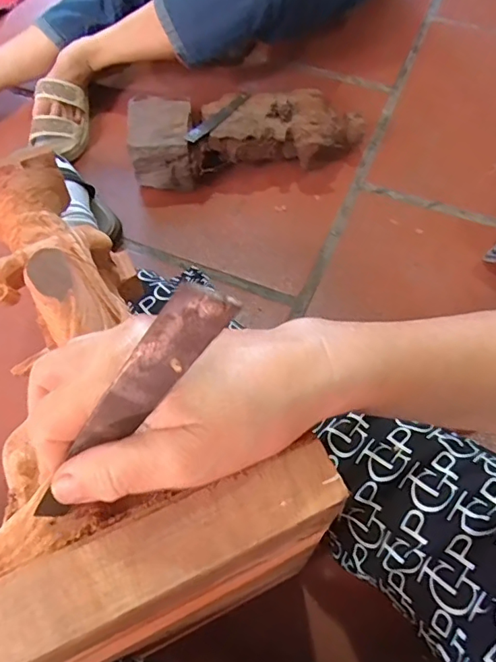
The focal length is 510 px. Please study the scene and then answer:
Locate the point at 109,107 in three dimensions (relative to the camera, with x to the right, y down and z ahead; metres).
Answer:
(-0.269, -0.435, 0.998)

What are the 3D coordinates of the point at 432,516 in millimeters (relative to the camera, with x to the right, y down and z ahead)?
(153, 153, 424)

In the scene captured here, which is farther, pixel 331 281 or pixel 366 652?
pixel 331 281

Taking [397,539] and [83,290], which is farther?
[397,539]

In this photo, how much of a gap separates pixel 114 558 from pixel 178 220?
0.702 m

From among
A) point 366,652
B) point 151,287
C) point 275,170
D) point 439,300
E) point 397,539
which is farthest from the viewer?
point 275,170

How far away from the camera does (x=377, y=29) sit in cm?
109.5

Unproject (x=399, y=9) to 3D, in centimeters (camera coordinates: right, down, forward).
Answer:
(32.5, -68.9, 110.1)

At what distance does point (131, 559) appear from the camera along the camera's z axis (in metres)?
0.207

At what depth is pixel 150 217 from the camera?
859 mm

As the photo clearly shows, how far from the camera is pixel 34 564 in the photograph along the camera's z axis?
210 mm

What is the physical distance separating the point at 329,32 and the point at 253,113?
40.1 cm

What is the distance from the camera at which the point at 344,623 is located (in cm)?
55.2

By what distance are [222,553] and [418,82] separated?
99.0 cm

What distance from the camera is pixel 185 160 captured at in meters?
0.808

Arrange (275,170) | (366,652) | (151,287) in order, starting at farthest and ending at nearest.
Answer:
1. (275,170)
2. (151,287)
3. (366,652)

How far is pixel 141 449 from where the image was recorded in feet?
0.618

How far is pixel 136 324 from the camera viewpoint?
203mm

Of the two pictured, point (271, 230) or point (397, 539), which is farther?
point (271, 230)

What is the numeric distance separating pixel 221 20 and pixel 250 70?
256 millimetres

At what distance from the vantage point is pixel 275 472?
0.225 m

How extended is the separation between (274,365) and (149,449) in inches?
2.22

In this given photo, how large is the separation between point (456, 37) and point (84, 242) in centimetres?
95.0
